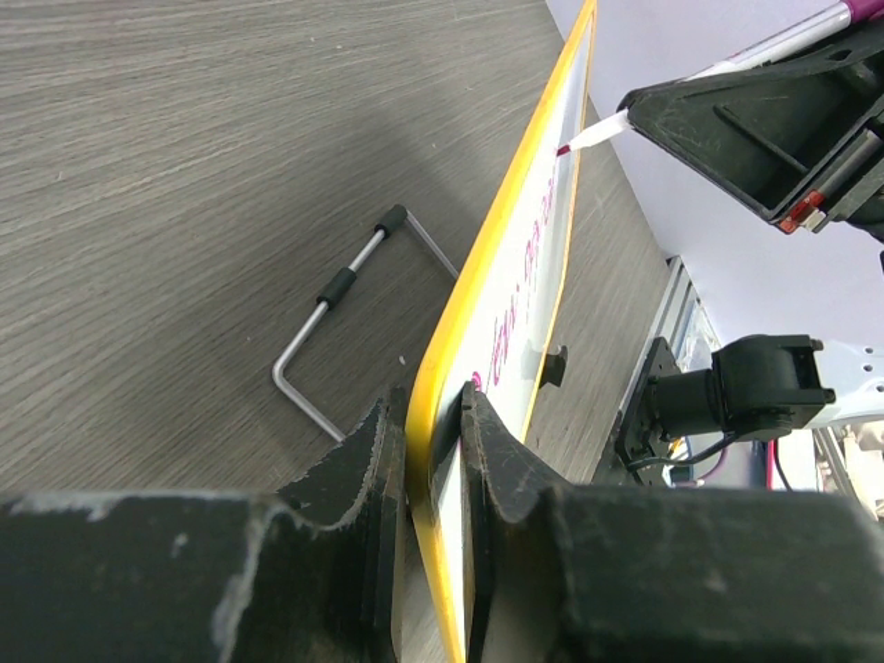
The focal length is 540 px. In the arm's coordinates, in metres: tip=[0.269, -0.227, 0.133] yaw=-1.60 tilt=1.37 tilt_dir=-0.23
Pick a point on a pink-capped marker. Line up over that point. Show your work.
Pink-capped marker: at (783, 49)
Spot straight below the gripper: (229, 459)
Gap right in the picture: about 0.114 m
Gap up in the picture: about 0.157 m
Picture right, in the arm's axes = (cos(yaw), sin(yaw)) = (cos(-1.60), sin(-1.60)) = (-0.029, -1.000)
Picture up, in the arm's axes = (-sin(yaw), cos(yaw)) = (1.000, -0.029)
Move = gap right * picture right + gap up * picture up = 0.114 * (-0.029, -1.000) + 0.157 * (1.000, -0.029) = (0.154, -0.119) m
New position = tip + move = (0.269, -0.227) + (0.154, -0.119) = (0.423, -0.346) m
Length of the move = sqrt(0.154^2 + (-0.119)^2) = 0.195 m
Lined up to begin with (within 0.02 m)? 0.195 >= 0.02, so no
